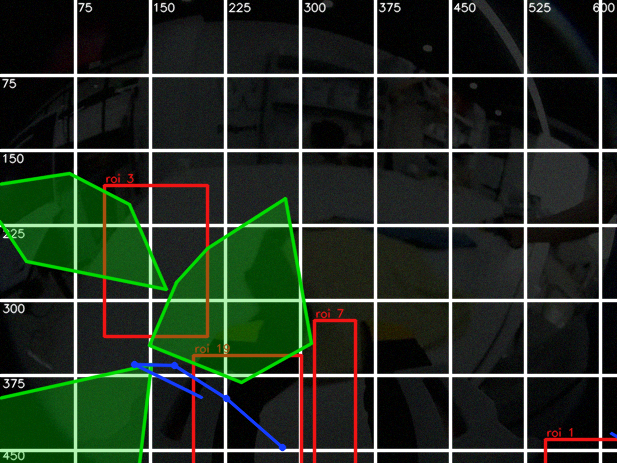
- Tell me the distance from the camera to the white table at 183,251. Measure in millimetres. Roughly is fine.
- 348 millimeters.
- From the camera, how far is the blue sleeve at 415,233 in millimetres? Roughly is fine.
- 507 millimeters.
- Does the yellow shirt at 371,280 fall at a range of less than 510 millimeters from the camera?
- Yes.
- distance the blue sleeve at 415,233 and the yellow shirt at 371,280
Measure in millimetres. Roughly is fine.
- 251 millimeters.
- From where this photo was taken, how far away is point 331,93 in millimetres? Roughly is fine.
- 2036 millimeters.
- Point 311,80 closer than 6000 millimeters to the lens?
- Yes.
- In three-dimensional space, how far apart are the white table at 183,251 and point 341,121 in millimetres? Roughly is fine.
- 2952 millimeters.
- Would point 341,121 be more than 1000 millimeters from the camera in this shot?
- Yes.
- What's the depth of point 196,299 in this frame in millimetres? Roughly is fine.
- 257 millimeters.
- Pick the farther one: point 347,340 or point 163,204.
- Point 163,204.
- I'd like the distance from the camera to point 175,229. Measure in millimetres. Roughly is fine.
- 413 millimeters.
